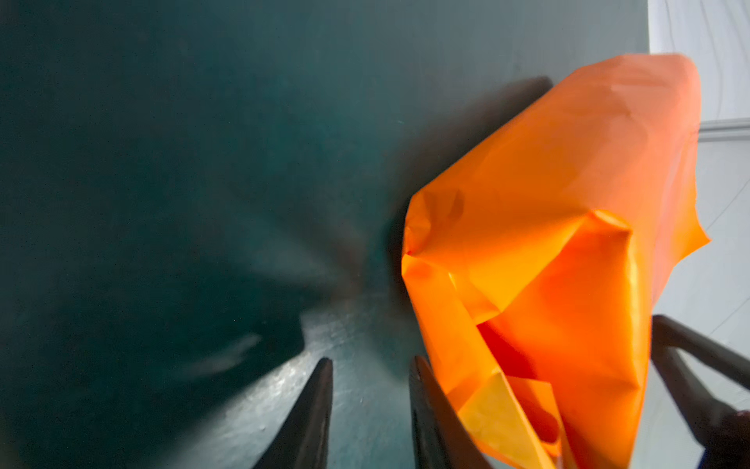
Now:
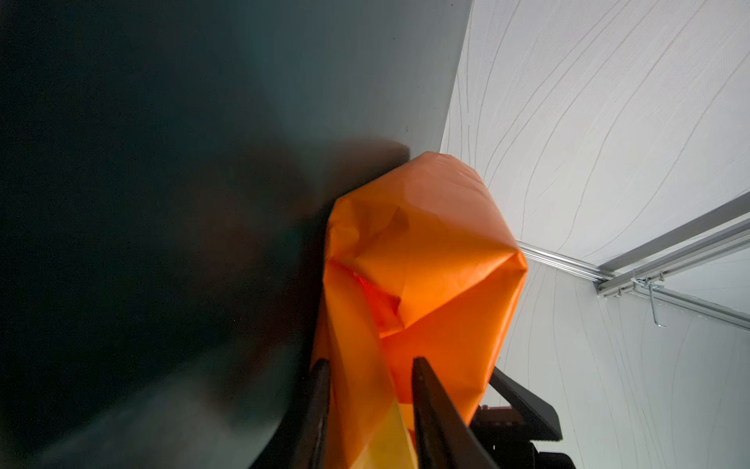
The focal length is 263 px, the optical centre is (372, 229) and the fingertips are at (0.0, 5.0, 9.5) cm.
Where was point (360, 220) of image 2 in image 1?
[430, 212]
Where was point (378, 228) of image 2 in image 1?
[441, 217]
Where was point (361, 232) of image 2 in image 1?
[432, 223]
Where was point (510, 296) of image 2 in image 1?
[622, 262]
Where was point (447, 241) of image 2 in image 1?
[500, 219]
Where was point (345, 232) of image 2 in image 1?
[418, 227]
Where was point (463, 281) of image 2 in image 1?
[533, 259]
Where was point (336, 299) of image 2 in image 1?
[419, 294]
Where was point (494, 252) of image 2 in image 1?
[559, 220]
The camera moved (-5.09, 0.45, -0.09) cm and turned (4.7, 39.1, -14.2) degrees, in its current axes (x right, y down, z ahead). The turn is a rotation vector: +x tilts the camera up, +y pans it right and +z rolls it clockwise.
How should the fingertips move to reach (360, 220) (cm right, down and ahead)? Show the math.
In image 1: (430, 212)
Lens distortion: small
With the camera's turn undone = (430, 212) rotated by (-4.7, -39.1, 14.2) degrees = (242, 225)
Disparity in x = 242 - 360 = -118 px
Pixels from centre = 242 - 372 = -130 px
Depth = (focal length · move right - pixels from centre · move ahead) / disparity = (263 · (-5.09) - (-130) · (-0.09)) / (-118) = (-1338.67 - 11.7) / (-118) = -1350.37 / (-118) = 11.4 cm
Right of the camera = (x - centre x) · depth / focal length = (360 - 372) · 11.4 / 263 = -0.5 cm
Down from the camera = (y - centre y) · depth / focal length = (220 - 229) · 11.4 / 263 = -0.4 cm
Offset = (right, down, depth) - fingertips = (-0.5, -0.4, 11.4) - (0.0, 5.0, 9.5) = (-0.5, -5.4, 1.9) cm
Would closing now pinch that exact spot? no
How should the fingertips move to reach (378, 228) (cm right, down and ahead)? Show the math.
In image 1: (441, 217)
Lens distortion: small
With the camera's turn undone = (441, 217) rotated by (-4.7, -39.1, 14.2) degrees = (253, 234)
Disparity in x = 253 - 378 = -125 px
Pixels from centre = 253 - 372 = -119 px
Depth = (focal length · move right - pixels from centre · move ahead) / disparity = (263 · (-5.09) - (-119) · (-0.09)) / (-125) = (-1338.67 - 10.71) / (-125) = -1349.38 / (-125) = 10.8 cm
Right of the camera = (x - centre x) · depth / focal length = (378 - 372) · 10.8 / 263 = 0.2 cm
Down from the camera = (y - centre y) · depth / focal length = (228 - 229) · 10.8 / 263 = 0.0 cm
Offset = (right, down, depth) - fingertips = (0.2, 0.0, 10.8) - (0.0, 5.0, 9.5) = (0.2, -5.0, 1.3) cm
Would closing now pinch that exact spot? no
